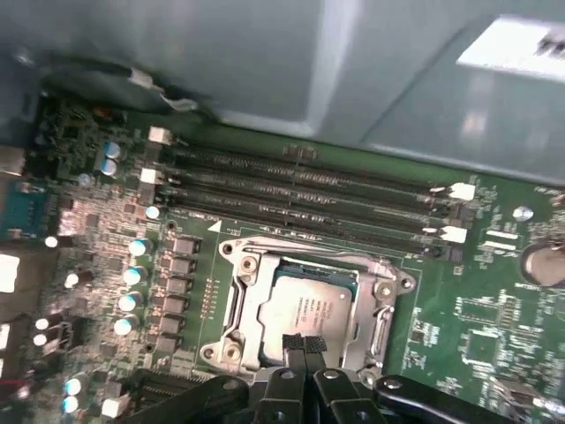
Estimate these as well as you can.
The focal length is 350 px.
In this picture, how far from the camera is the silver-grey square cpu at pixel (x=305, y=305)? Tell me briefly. That's 178mm.
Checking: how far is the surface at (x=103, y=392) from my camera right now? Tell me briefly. The depth is 188mm.
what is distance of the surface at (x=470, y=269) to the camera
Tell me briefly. Somewhere near 183mm.
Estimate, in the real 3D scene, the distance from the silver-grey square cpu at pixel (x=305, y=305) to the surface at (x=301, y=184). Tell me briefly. ~62mm
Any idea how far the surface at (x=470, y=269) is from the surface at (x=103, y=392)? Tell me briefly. Roughly 209mm.
